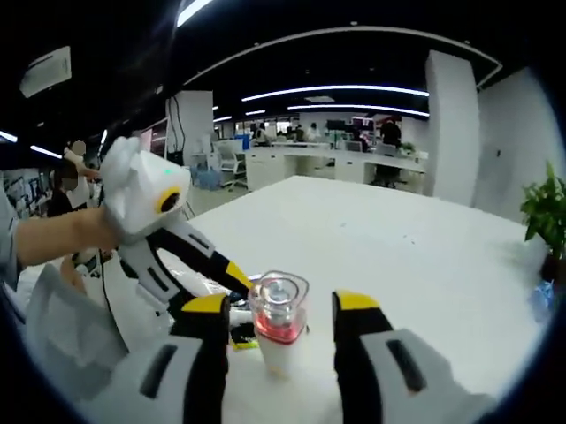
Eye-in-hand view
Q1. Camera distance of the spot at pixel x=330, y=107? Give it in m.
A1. 4.814 m

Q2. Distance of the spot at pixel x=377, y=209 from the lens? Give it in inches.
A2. 25.6 in

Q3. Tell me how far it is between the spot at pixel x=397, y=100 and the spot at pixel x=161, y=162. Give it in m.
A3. 5.902 m

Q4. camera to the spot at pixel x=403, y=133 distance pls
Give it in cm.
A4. 411.3 cm

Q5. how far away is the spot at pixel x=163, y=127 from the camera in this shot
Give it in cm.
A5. 50.4 cm

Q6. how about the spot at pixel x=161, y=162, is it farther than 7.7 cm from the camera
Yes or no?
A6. Yes

